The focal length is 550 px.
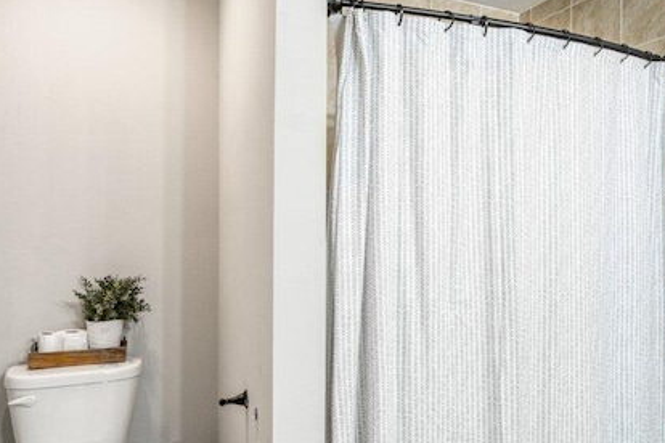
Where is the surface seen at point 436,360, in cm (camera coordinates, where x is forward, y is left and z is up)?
(159, -31, -41)

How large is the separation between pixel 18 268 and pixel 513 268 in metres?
1.81

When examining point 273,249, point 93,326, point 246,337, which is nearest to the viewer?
point 273,249

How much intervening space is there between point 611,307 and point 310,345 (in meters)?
1.08

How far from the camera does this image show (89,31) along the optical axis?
2290 millimetres

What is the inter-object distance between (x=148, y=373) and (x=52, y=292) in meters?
0.48

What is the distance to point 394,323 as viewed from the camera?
5.11 ft

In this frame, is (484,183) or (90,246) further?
(90,246)

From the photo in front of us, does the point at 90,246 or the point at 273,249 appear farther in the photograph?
the point at 90,246

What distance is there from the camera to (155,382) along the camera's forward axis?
2371 millimetres

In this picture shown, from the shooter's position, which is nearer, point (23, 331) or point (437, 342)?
point (437, 342)

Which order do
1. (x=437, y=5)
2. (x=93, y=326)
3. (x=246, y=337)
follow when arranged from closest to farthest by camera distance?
1. (x=246, y=337)
2. (x=93, y=326)
3. (x=437, y=5)

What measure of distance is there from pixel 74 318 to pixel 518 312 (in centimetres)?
169

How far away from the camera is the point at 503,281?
167 centimetres

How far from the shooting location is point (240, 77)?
1.94m

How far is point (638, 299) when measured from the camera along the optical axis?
1.86 meters

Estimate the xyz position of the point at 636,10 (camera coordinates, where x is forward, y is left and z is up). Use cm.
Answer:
(216, -128, 89)

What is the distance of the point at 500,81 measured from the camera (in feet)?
5.47

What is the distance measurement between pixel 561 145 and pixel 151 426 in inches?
76.6

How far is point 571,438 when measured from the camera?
5.67ft

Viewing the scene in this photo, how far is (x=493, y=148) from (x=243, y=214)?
2.78 ft

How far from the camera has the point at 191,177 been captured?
2.41m

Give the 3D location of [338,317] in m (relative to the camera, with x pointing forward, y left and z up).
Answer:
(1.52, -0.02, -0.26)
